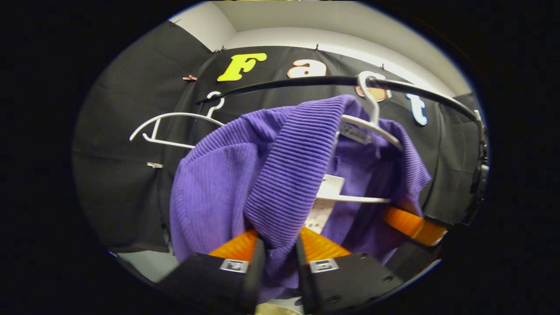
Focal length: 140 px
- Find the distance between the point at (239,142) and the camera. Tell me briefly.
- Around 12.0cm.
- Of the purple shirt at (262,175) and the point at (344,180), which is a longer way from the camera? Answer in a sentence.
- The point at (344,180) sits farther back.
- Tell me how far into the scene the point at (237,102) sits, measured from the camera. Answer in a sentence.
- Its depth is about 70.0cm.
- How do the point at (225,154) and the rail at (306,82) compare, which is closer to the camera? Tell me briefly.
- The point at (225,154), by the look of it.
